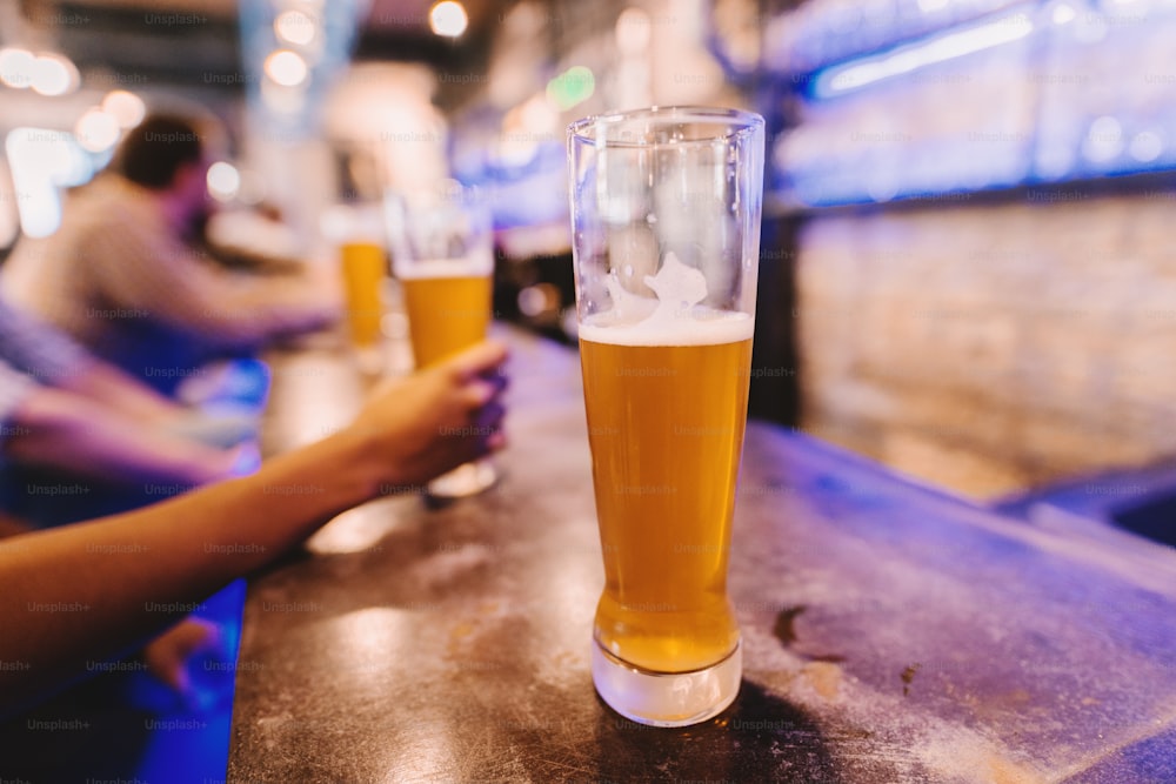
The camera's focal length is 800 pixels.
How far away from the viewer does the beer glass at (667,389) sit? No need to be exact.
The depth is 31 cm.

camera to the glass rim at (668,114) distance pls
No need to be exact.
Its depth is about 29 cm.

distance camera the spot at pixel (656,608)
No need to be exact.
Looks like 33 cm.

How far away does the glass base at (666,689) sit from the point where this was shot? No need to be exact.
The glass base at (666,689) sits about 31 cm away.

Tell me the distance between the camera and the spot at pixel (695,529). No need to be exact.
Looks like 32 cm.

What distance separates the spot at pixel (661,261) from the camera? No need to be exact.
I'd say 31 cm.

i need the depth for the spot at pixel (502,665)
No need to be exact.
35 cm, roughly.

